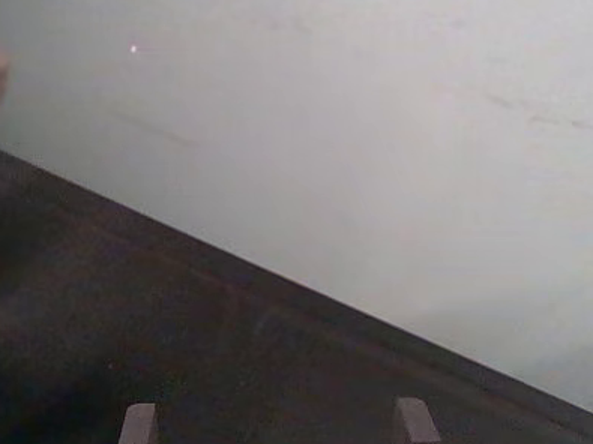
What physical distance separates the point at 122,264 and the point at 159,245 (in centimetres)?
3.7

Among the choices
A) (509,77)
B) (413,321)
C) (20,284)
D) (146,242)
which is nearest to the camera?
(20,284)

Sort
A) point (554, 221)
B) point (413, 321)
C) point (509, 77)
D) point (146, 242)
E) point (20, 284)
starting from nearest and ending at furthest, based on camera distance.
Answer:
point (20, 284), point (146, 242), point (509, 77), point (554, 221), point (413, 321)

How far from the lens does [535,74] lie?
64.1 centimetres

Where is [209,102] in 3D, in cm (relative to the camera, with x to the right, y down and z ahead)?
(-10.8, -14.7, 71.9)

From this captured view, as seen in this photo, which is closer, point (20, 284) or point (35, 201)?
point (20, 284)

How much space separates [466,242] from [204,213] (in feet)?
1.07

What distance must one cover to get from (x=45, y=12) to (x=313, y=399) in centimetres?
61.7

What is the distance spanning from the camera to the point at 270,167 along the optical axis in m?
0.74

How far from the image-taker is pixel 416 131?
68.7 centimetres

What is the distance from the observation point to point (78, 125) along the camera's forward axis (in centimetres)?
76.3

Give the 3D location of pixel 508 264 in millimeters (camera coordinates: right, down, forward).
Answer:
(247, 50, 726)

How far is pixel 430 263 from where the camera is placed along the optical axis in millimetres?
744

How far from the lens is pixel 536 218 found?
698 mm

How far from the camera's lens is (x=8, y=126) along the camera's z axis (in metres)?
0.79

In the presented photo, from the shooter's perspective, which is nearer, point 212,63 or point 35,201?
point 35,201

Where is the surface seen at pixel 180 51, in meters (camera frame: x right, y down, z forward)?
(-0.140, -0.207, 0.700)

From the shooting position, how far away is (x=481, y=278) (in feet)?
2.42

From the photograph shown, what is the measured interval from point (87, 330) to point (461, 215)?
0.51m

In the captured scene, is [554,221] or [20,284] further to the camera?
[554,221]

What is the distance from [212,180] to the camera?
2.486ft

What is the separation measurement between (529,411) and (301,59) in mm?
444

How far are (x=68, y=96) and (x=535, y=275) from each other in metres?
0.62
